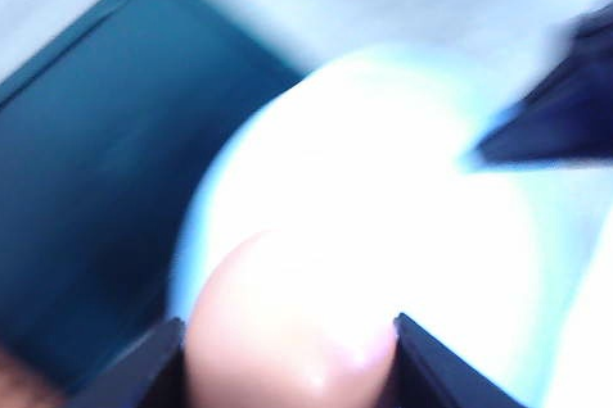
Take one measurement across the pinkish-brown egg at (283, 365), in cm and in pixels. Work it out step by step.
Actual span ≈ 3.7 cm
Endpoints: (186, 365), (392, 365)
Span in pixels = 392 - 186 = 206 px
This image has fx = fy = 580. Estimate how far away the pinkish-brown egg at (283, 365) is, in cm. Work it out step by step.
Distance = focal length × actual span / span in pixels = 580 × 3.7 / 206 = 10.4 cm
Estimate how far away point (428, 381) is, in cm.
9.6
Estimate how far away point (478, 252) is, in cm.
26.9
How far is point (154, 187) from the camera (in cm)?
36.2
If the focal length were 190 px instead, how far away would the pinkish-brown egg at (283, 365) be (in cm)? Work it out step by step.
Distance = focal length × actual span / span in pixels = 190 × 3.7 / 206 = 3.4 cm
